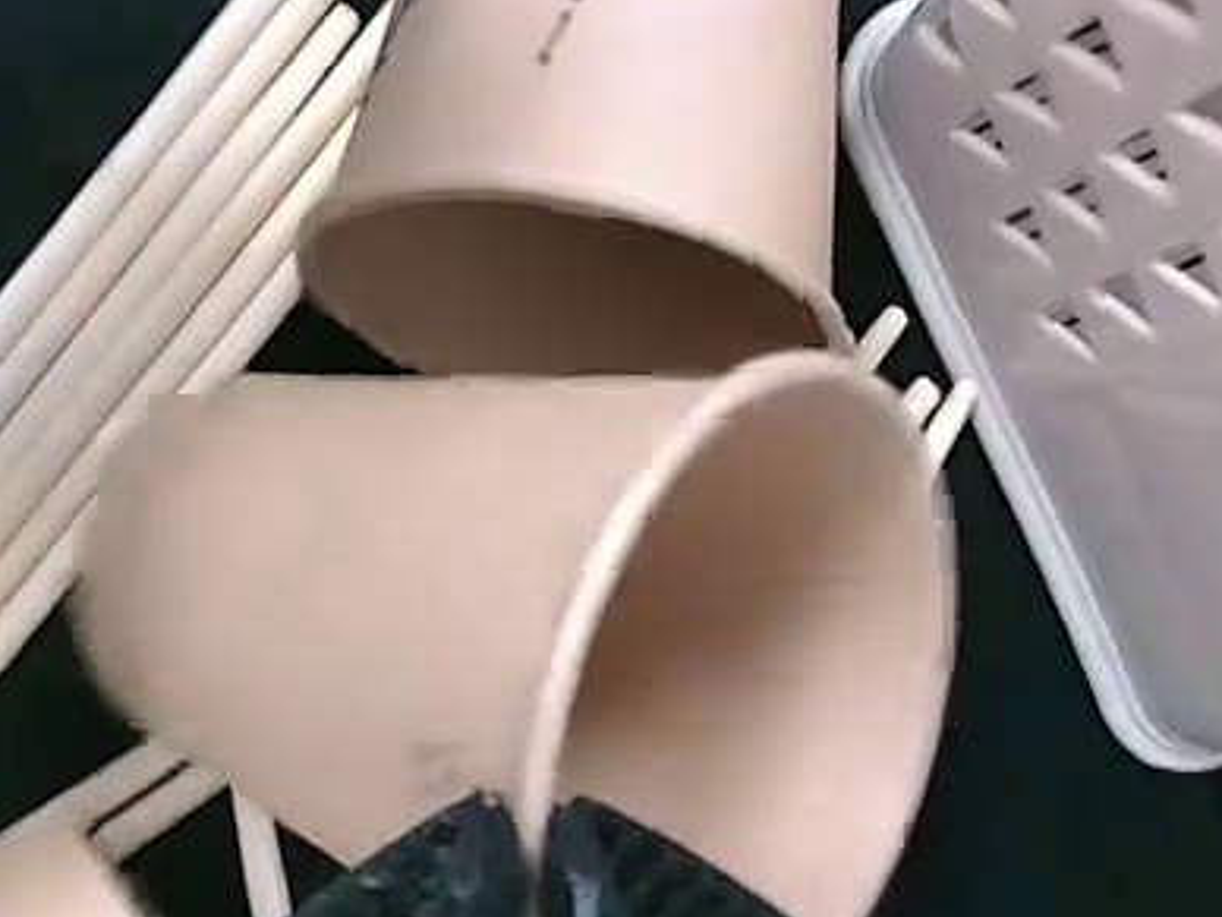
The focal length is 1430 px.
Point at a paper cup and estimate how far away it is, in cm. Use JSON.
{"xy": [584, 184], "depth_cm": 17.5}
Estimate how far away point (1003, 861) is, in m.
0.252
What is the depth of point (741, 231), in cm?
18.1
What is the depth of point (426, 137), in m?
0.182
